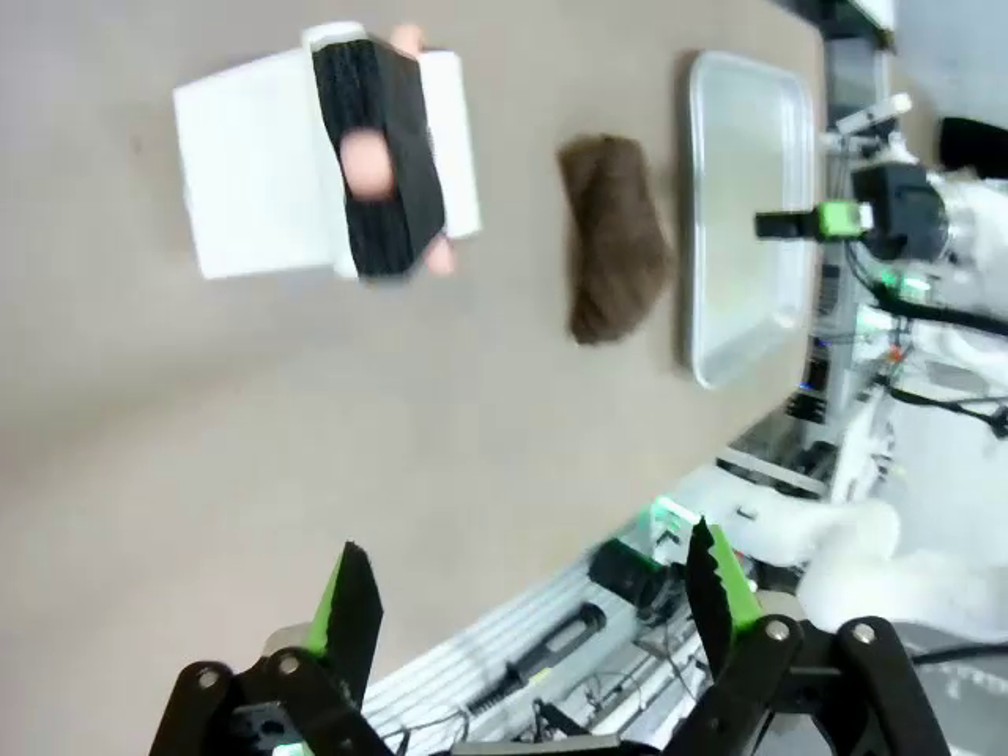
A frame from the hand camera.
**Please tell me the depth of the tray as seen from the camera. In inches, please. Answer in JSON.**
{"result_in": 22.2}

**Not the length, the width: how wide is the brown cloth (inches)? Answer in JSON.**
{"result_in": 2.8}

